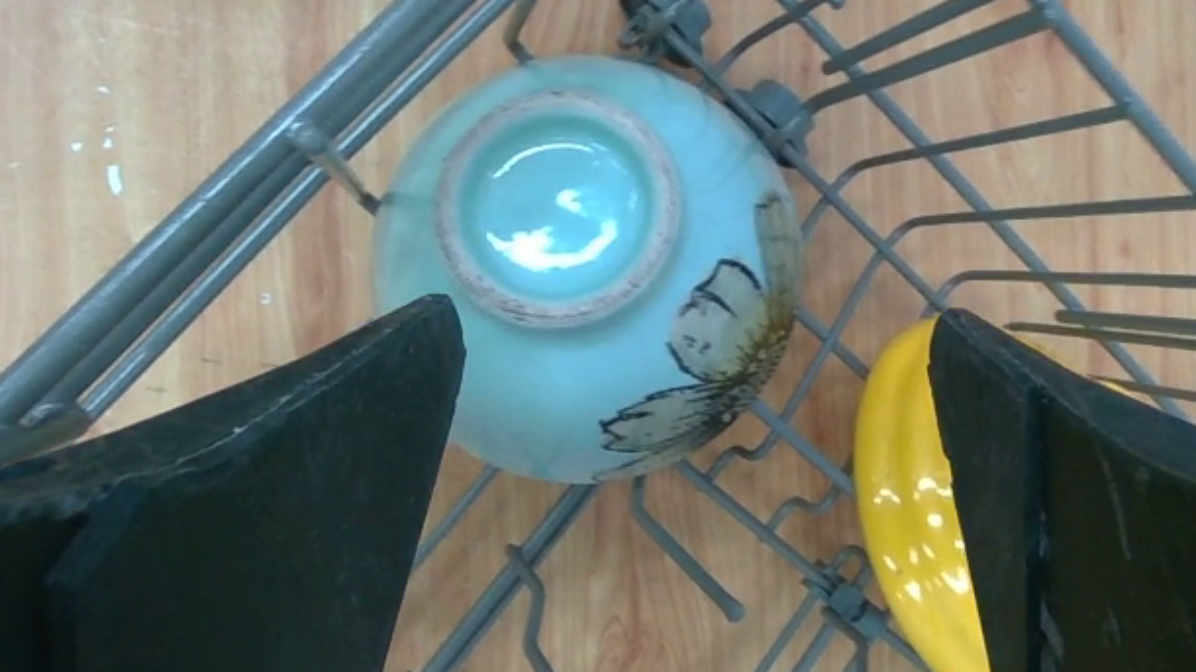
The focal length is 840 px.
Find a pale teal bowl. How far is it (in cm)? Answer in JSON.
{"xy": [587, 202], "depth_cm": 18.0}
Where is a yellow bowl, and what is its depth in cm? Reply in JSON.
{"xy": [898, 463], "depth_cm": 23.1}
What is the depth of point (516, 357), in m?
0.181
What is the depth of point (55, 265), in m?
0.242
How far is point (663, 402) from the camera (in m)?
0.192
